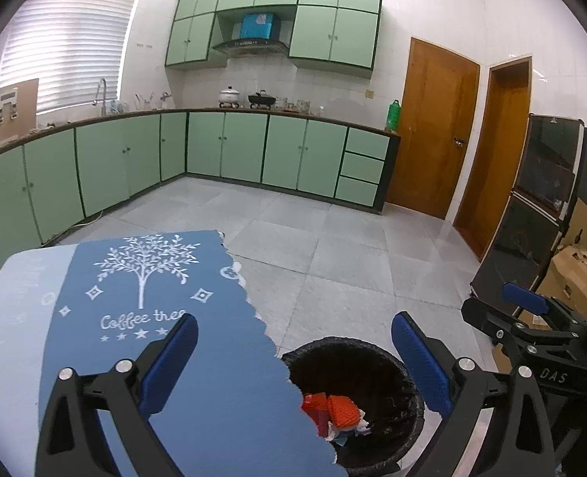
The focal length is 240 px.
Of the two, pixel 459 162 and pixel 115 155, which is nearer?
pixel 115 155

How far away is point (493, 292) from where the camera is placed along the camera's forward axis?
976mm

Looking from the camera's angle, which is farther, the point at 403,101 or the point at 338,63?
the point at 403,101

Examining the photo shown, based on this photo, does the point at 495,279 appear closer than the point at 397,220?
Yes

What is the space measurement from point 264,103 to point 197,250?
2181 mm

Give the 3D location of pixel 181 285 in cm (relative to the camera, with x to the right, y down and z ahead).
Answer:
(-17.0, 7.1, 33.5)

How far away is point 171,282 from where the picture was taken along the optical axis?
33.7cm

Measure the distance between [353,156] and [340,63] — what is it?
0.897 metres

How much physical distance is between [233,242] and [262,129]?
3.947ft

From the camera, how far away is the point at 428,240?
6.059 ft

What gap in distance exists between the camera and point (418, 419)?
0.346 meters

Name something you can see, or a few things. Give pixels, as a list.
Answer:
- black cabinet [530, 222]

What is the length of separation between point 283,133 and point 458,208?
2.062 meters

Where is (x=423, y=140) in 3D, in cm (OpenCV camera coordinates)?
(139.3, -106.2, 216.5)

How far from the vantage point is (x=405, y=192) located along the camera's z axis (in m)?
2.464

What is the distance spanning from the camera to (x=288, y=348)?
822 millimetres

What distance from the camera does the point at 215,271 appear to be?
37.3cm

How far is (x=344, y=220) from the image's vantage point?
1.911 metres
